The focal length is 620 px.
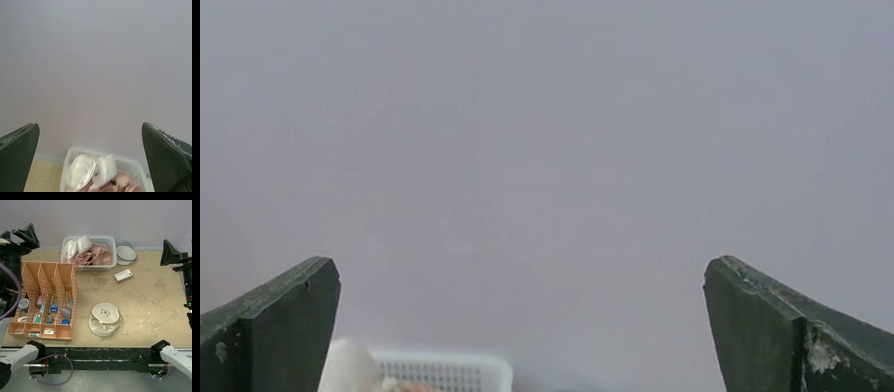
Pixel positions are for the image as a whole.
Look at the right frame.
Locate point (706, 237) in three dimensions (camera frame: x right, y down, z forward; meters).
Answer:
(0.183, 0.048, 0.722)

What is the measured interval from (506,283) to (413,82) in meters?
0.274

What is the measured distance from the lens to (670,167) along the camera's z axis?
69.0cm

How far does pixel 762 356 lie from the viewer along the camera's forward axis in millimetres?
116

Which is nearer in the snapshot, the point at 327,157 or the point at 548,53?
the point at 548,53

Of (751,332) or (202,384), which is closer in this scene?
(202,384)

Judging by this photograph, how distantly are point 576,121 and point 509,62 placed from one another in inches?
3.80

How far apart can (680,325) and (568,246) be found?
17.6cm

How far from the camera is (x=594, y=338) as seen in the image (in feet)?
2.639

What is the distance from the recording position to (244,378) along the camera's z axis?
99mm

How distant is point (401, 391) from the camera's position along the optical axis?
0.764 metres

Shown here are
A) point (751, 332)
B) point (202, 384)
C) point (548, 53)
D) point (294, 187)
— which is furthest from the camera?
point (294, 187)

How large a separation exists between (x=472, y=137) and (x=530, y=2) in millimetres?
162

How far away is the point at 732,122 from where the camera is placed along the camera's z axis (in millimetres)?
660

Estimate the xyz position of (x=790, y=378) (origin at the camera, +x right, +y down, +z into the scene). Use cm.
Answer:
(4.0, 3.0, 10.4)

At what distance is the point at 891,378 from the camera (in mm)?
77

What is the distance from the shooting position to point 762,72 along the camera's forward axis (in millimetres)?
634
